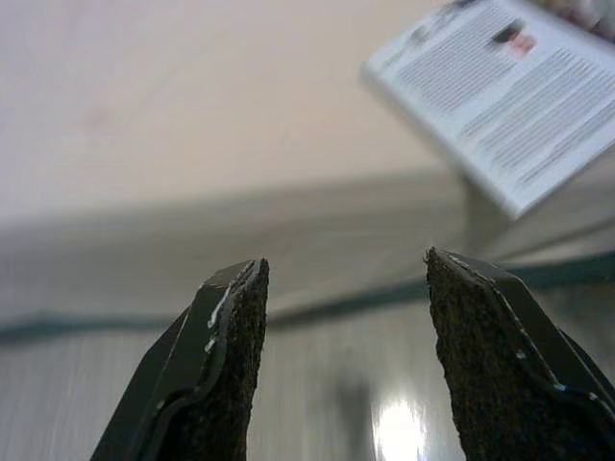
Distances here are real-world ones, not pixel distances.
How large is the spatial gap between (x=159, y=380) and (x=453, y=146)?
283 mm

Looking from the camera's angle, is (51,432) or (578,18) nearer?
(578,18)

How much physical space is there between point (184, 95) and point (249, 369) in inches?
14.11

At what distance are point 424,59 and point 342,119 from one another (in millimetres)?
89

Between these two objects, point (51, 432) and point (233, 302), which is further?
point (51, 432)

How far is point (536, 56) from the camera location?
1.021ft

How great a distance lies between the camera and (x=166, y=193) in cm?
35.0

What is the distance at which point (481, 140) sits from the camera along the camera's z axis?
0.291 meters

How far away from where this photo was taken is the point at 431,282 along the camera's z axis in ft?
0.350

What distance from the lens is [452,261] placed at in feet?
0.307

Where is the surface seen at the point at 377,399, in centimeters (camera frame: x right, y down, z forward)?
(9.6, 24.4, 56.5)

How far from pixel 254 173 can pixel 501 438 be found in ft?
0.944

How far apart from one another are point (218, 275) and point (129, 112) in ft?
1.196

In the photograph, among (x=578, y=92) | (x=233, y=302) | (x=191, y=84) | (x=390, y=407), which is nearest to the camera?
(x=233, y=302)

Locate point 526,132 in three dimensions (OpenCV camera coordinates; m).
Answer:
(0.158, -0.072, 0.286)

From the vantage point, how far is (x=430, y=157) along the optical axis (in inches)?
11.64

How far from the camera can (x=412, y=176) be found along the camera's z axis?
303 mm

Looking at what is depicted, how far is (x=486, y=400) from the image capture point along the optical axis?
7.2 cm

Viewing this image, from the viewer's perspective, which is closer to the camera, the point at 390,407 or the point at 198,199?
the point at 198,199

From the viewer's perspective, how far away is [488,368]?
72mm

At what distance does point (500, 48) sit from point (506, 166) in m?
0.115

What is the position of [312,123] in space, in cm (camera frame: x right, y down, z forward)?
(0.2, -9.0, 33.3)

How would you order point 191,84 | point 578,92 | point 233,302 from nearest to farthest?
1. point 233,302
2. point 578,92
3. point 191,84
